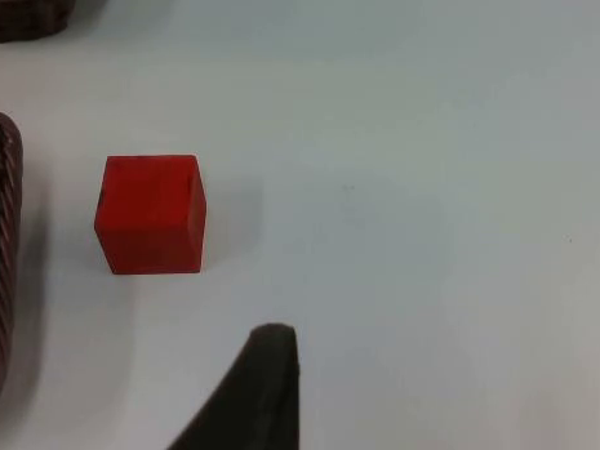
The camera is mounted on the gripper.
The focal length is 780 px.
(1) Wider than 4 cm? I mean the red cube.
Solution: yes
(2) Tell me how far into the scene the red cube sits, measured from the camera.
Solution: 40.2 cm or so.
